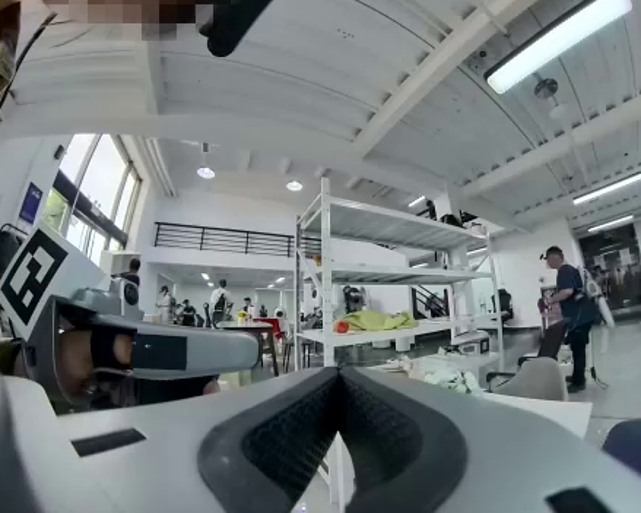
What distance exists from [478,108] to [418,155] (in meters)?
0.91

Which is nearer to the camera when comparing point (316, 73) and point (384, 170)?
point (316, 73)

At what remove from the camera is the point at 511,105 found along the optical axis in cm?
149.4

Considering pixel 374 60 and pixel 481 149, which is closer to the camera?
pixel 374 60

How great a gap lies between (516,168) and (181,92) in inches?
152.97

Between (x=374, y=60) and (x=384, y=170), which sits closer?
(x=374, y=60)

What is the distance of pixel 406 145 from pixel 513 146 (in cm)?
141.8

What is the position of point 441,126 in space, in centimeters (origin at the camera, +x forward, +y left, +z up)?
(195.6, -126.0, 138.8)

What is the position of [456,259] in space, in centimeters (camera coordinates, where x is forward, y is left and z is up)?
(254.5, -173.9, -3.1)

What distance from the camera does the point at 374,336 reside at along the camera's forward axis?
1.27 metres

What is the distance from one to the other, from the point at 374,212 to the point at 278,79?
1.38m

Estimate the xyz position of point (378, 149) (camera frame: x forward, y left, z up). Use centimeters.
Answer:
(241.9, -67.7, 126.6)

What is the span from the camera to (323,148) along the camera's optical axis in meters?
2.17

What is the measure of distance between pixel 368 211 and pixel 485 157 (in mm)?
2205

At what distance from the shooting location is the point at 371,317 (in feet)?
4.91

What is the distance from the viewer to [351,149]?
228.8 centimetres

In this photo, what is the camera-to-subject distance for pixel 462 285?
239.4cm

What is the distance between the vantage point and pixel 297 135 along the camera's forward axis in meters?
2.08

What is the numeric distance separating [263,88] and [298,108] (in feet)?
1.24

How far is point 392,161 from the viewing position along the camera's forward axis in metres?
2.50

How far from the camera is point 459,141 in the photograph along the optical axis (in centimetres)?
212.3
